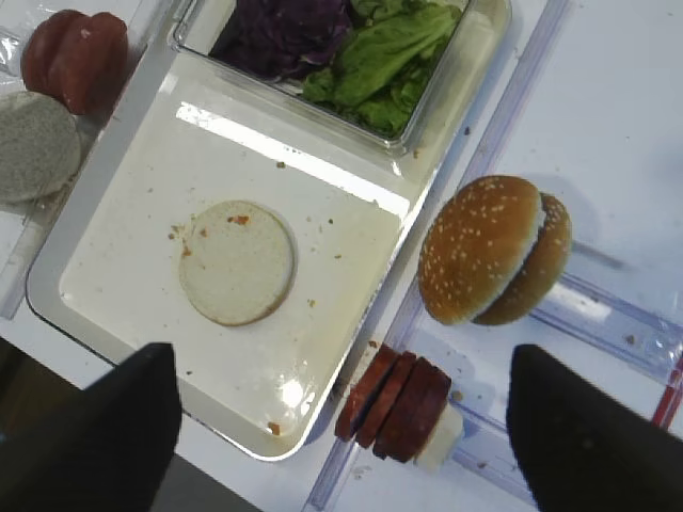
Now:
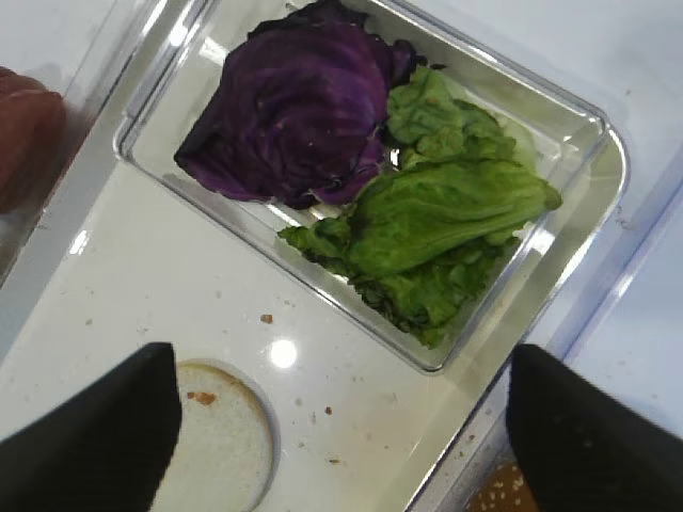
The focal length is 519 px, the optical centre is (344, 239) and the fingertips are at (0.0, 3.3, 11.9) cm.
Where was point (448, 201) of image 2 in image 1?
[394, 36]
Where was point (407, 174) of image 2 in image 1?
[366, 28]
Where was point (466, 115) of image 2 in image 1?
out of view
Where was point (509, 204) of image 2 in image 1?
[431, 27]
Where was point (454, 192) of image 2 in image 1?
[397, 30]
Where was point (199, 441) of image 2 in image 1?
[238, 251]
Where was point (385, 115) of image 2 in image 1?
out of view
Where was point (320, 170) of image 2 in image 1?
[309, 36]
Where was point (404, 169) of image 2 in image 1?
[365, 28]
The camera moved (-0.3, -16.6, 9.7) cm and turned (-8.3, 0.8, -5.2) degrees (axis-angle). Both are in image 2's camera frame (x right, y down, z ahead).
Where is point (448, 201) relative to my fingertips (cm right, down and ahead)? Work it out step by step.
Match in image 1: (394, 36)
Lens distortion: small
With the camera's turn undone = (394, 36) rotated by (8.3, -0.8, 5.2) degrees = (413, -50)
Parallax in y = -50 - 201 = -251 px
Pixels from centre = -50 - 239 = -289 px
Depth = (focal length * move down - pixels from centre * move ahead) / parallax = (519 * (-16.6) - (-289) * 9.7) / (-251) = (-8615.4 - (-2803.3)) / (-251) = -5812.1 / (-251) = 23.2 cm
Right of the camera = (x - centre x) * depth / focal length = (448 - 344) * 23.2 / 519 = 4.6 cm
Down from the camera = (y - centre y) * depth / focal length = (201 - 239) * 23.2 / 519 = -1.7 cm
From the fingertips = (right, down, depth) - fingertips = (4.6, -1.7, 23.2) - (0.0, 3.3, 11.9) = (4.6, -5.0, 11.3) cm
Between the fingers? no
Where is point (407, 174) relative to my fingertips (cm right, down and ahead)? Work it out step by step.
Match in image 1: (366, 28)
Lens distortion: small
With the camera's turn undone = (366, 28) rotated by (8.3, -0.8, 5.2) degrees = (384, -63)
Parallax in y = -63 - 174 = -237 px
Pixels from centre = -63 - 239 = -302 px
Depth = (focal length * move down - pixels from centre * move ahead) / parallax = (519 * (-16.6) - (-302) * 9.7) / (-237) = (-8615.4 - (-2929.4)) / (-237) = -5686 / (-237) = 24.0 cm
Right of the camera = (x - centre x) * depth / focal length = (407 - 344) * 24.0 / 519 = 2.9 cm
Down from the camera = (y - centre y) * depth / focal length = (174 - 239) * 24.0 / 519 = -3.0 cm
From the fingertips = (right, down, depth) - fingertips = (2.9, -3.0, 24.0) - (0.0, 3.3, 11.9) = (2.9, -6.3, 12.1) cm
Between the fingers? no
